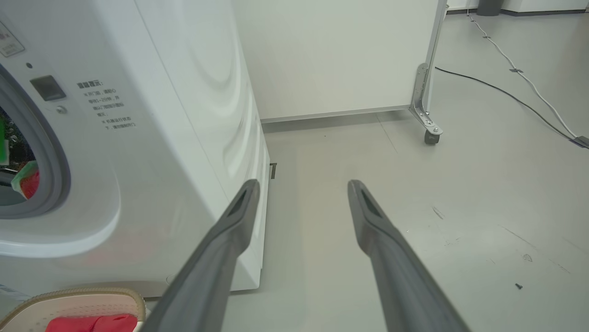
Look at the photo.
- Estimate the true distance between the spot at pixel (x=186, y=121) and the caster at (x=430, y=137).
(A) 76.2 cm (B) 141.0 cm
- A
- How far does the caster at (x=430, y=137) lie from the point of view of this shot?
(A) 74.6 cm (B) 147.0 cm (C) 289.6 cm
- A
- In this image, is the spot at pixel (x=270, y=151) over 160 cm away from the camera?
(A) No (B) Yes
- A
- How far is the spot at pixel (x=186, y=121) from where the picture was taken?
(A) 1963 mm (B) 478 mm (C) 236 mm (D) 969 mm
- C
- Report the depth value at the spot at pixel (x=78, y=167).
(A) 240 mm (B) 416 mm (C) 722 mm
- A
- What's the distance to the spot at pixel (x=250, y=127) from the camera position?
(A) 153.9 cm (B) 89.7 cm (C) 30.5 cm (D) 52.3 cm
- D
